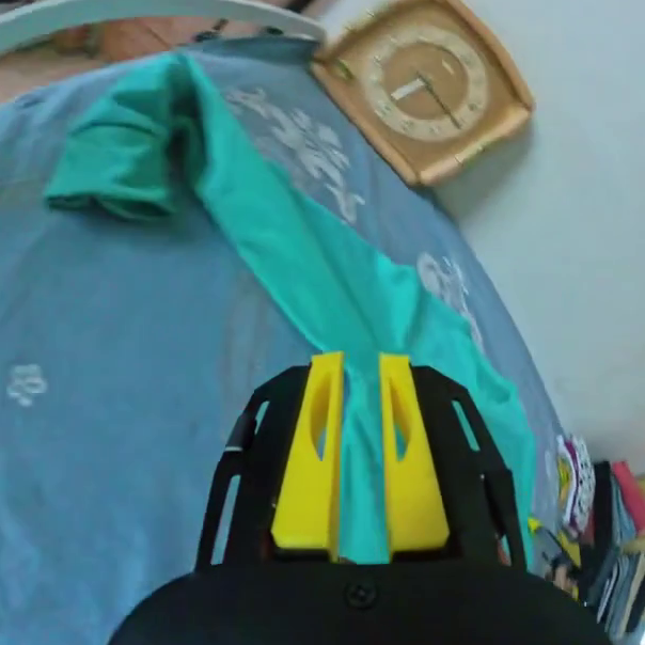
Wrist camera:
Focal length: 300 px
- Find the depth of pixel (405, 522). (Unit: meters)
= 0.06
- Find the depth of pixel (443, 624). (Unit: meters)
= 0.03
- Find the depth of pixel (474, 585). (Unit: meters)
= 0.04
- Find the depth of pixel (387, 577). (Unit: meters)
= 0.04
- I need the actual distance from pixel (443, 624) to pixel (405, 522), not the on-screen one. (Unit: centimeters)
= 3
